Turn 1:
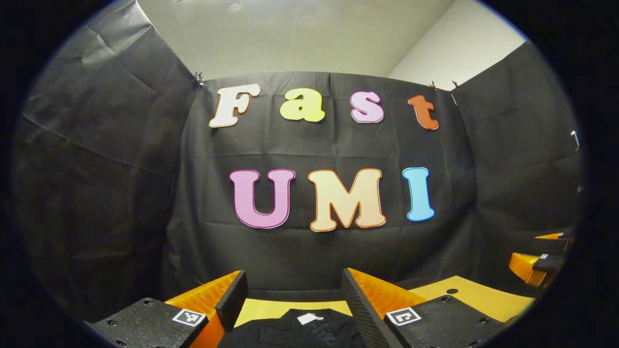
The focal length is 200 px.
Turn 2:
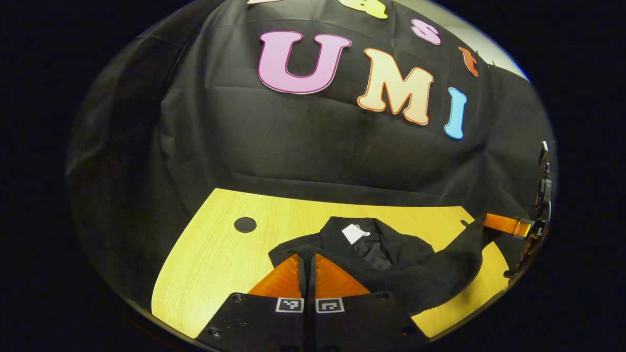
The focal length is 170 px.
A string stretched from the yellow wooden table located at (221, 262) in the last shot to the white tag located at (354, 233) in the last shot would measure 29 cm.
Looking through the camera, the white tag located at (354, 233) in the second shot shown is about 35 cm away.
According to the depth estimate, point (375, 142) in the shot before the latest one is 87 cm from the camera.
